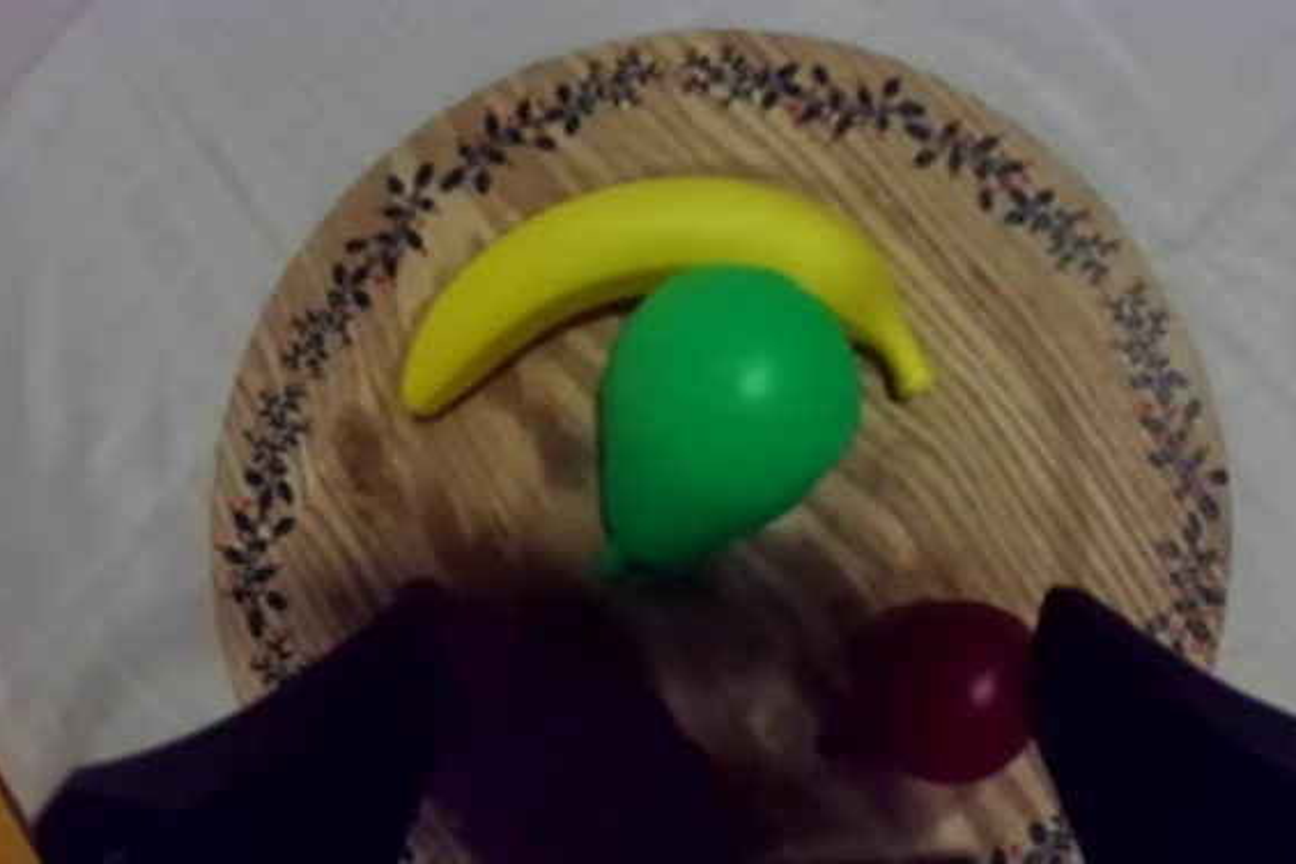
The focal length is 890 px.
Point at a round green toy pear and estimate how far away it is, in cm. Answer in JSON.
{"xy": [731, 396], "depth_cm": 21.3}
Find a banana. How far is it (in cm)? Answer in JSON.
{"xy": [644, 228], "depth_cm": 25.2}
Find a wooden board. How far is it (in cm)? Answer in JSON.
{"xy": [1030, 481], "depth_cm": 26.5}
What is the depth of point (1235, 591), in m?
0.258
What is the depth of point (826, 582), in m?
0.265
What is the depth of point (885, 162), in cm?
28.6
